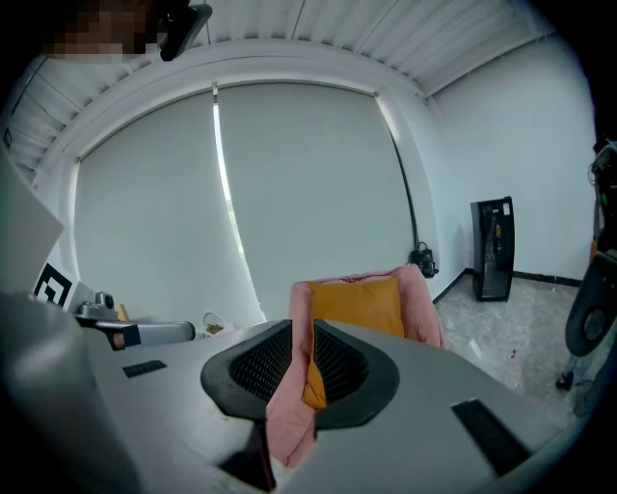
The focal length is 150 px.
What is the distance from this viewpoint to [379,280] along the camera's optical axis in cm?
61.0

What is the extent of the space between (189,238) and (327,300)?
0.954 m

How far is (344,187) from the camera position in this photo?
3.578ft

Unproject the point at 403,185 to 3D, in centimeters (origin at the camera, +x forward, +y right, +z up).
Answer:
(131.1, 102.5, 66.6)

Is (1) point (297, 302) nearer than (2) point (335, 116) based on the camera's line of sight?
Yes

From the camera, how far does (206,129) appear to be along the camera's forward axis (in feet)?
2.496

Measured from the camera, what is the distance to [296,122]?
930mm

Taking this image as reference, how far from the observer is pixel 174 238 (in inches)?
31.08

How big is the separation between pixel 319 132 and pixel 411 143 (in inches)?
37.96

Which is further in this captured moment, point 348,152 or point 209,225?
point 348,152

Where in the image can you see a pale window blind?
[289, 211]

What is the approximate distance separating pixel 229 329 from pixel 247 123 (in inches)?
58.95

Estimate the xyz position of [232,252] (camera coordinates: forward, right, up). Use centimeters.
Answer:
(93.1, -50.6, -2.7)

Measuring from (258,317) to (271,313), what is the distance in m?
0.142

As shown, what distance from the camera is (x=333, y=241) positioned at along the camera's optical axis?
109.0 cm

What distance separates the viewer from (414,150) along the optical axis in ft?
3.604

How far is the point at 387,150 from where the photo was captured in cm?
121.9
